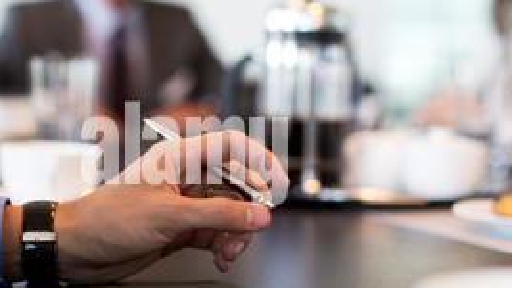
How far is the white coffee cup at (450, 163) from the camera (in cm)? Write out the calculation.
Endpoints: (401, 163), (488, 163)
Physical span ≈ 13.0 cm
Apparent span = 488 - 401 = 87 px
Focal length ≈ 830 px
Distance = focal length × physical span / apparent span = 830 × 13.0 / 87 = 124.0 cm
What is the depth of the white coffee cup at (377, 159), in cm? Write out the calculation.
Endpoints: (344, 142), (408, 142)
Physical span ≈ 10.2 cm
Apparent span = 408 - 344 = 64 px
Distance = focal length × physical span / apparent span = 830 × 10.2 / 64 = 132.3 cm
